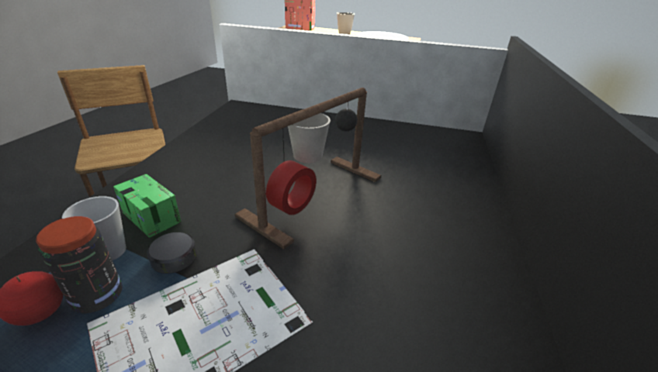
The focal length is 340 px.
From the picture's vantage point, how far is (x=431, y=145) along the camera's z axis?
116.1cm

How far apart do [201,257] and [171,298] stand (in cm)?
10.3

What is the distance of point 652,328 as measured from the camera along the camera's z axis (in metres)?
0.38

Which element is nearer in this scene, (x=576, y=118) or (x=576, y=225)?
(x=576, y=225)

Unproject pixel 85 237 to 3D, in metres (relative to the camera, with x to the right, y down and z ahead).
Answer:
(-0.362, 0.077, 0.509)

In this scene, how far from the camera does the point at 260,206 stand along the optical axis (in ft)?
2.35

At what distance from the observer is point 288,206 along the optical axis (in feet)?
2.36

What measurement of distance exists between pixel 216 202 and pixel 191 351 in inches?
15.24

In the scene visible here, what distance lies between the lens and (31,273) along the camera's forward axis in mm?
543

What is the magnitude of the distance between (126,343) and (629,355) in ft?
2.23

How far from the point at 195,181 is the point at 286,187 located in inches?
13.79

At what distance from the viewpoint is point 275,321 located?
22.48 inches

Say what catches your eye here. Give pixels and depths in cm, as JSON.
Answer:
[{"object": "can", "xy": [171, 253], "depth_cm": 64.3}, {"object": "jar", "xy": [80, 263], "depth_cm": 51.2}, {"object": "cup", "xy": [309, 138], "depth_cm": 70.3}]

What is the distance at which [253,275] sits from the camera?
651mm

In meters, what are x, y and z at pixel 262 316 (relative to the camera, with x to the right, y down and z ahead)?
(-0.112, 0.221, 0.577)

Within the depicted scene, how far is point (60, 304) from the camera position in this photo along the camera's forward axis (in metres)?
0.56

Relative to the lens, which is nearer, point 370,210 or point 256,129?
point 256,129

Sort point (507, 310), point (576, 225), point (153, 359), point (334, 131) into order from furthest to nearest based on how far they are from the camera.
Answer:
1. point (334, 131)
2. point (507, 310)
3. point (576, 225)
4. point (153, 359)
